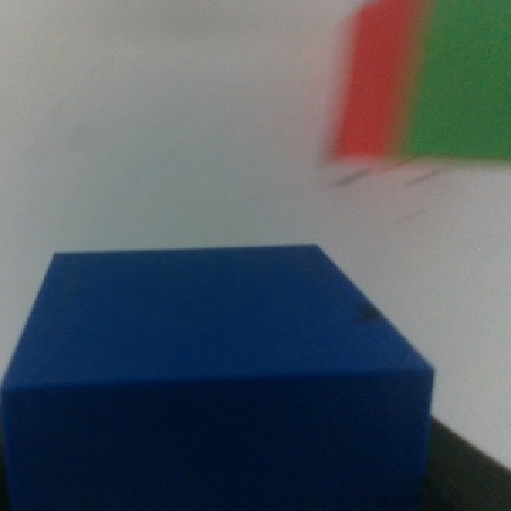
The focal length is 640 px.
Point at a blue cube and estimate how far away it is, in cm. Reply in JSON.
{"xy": [217, 383], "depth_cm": 9.9}
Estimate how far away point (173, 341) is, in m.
0.108
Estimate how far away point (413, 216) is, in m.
0.259
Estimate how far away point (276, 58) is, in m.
0.240
